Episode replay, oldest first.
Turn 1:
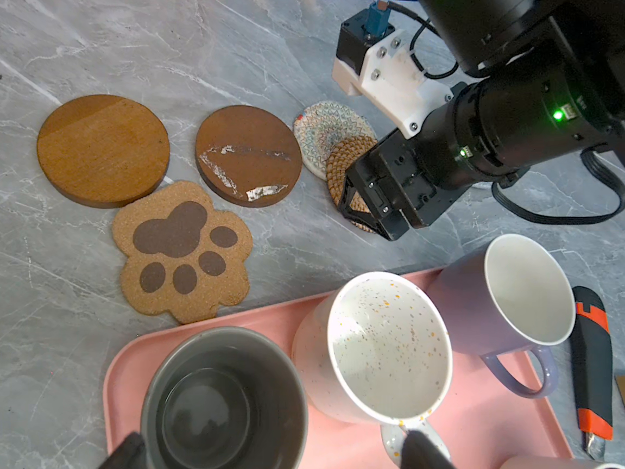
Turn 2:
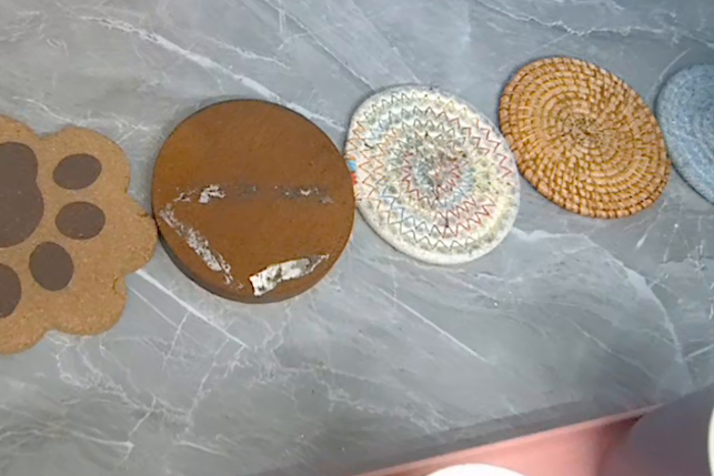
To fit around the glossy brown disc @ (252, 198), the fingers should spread 10.8 cm.
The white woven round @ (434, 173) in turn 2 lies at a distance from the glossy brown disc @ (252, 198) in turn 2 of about 10.9 cm.
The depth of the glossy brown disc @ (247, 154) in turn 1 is 36.7 cm.
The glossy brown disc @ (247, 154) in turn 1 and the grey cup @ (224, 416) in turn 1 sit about 22.5 cm from each other.
